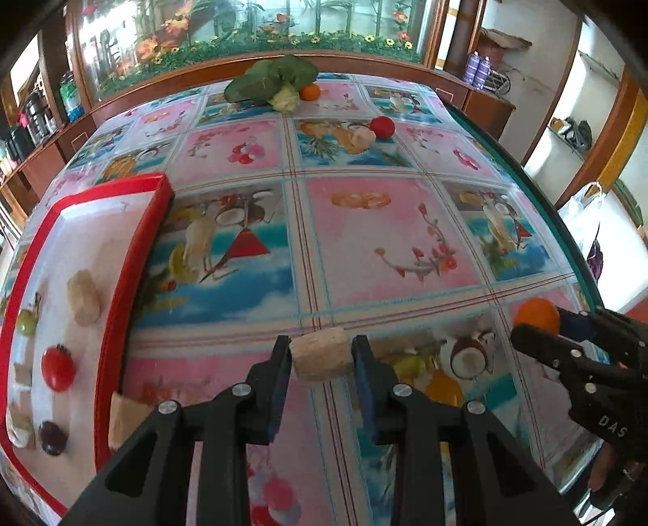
Operator: Compare the depth of the red fruit seen at [383, 126] and the wooden block seen at [320, 353]; which is closer to the camera?
Robot: The wooden block
Operator: Does the wooden block seen at [320, 353] measure less than 4 centimeters from side to side? Yes or no?
Robot: Yes
Operator: How much is the distance from the wooden block seen at [320, 353] to the red fruit seen at [383, 126] (cm)?
Robot: 27.3 centimeters
